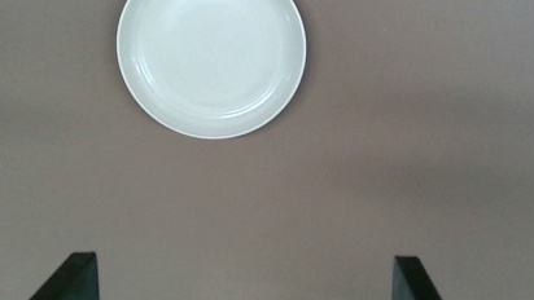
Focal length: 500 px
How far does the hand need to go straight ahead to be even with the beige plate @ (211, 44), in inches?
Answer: 15.5 in.
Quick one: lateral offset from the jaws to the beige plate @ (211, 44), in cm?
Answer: Left 6.3 cm.
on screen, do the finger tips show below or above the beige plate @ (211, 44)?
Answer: Below.
